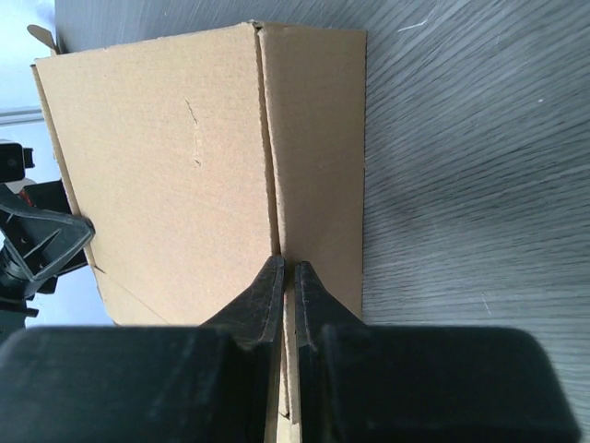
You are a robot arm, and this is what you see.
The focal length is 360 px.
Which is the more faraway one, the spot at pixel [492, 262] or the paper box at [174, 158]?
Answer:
the paper box at [174, 158]
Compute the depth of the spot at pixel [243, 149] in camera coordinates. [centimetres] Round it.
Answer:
around 14 cm
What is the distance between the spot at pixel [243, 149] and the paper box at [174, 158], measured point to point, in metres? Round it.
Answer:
around 0.06 m
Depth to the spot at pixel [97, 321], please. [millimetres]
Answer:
around 831 mm
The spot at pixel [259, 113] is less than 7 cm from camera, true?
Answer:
no
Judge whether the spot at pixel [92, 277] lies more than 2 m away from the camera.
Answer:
no
